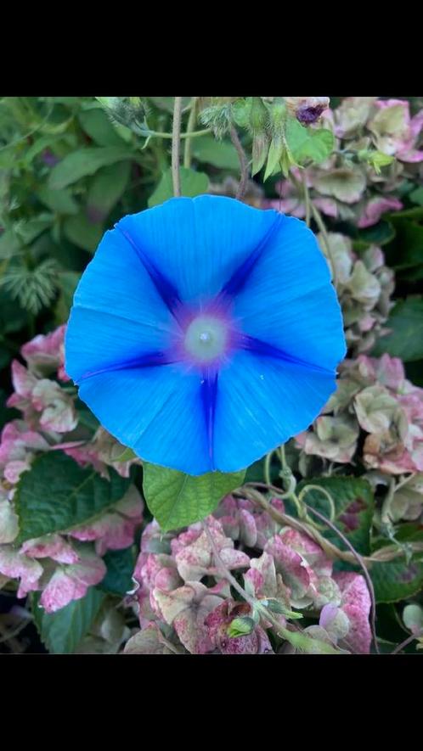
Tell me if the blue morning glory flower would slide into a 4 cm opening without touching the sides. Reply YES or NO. NO
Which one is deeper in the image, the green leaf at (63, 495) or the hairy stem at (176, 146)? green leaf
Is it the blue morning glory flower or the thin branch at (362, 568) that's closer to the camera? blue morning glory flower
